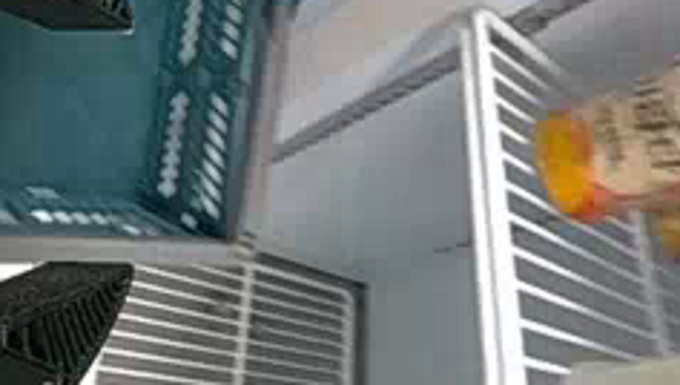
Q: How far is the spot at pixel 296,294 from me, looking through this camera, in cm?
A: approximately 80 centimeters
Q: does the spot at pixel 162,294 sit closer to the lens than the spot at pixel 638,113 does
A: no
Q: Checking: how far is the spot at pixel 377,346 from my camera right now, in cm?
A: approximately 84 centimeters
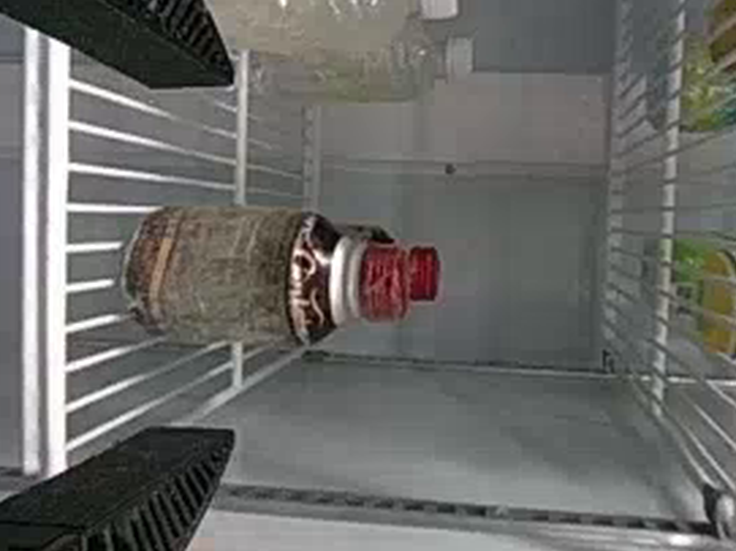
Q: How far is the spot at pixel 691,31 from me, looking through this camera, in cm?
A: approximately 33 centimeters
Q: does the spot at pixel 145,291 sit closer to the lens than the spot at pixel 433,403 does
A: yes
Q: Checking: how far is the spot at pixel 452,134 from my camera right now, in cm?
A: approximately 54 centimeters
